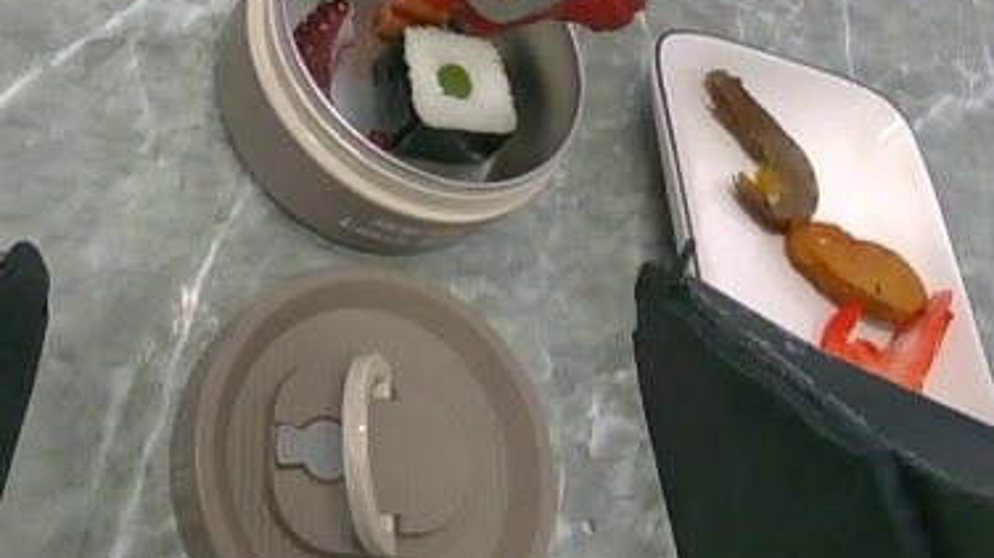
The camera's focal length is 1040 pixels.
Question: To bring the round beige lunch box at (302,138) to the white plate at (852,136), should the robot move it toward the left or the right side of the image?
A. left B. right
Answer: B

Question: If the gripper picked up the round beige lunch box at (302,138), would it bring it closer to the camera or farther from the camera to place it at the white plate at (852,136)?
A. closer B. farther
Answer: B

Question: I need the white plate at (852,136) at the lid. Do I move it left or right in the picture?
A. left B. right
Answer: A

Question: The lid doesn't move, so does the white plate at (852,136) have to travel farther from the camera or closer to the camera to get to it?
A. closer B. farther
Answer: A

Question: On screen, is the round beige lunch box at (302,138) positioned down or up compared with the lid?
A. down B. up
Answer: B

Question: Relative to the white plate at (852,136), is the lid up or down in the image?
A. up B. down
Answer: B

